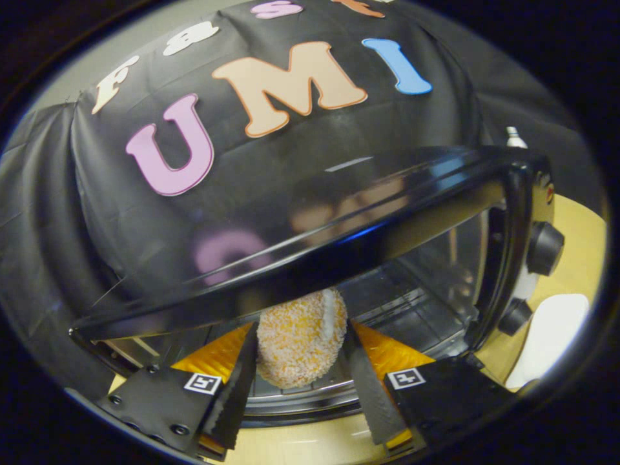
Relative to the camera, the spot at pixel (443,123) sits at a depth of 510 millimeters.
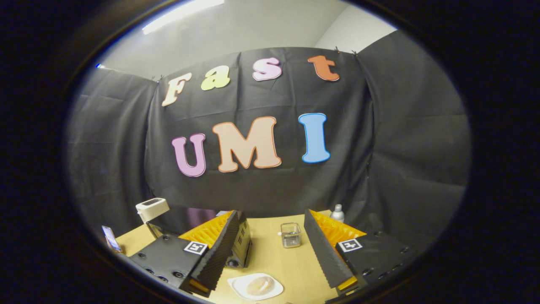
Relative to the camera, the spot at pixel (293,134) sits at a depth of 763 millimeters.
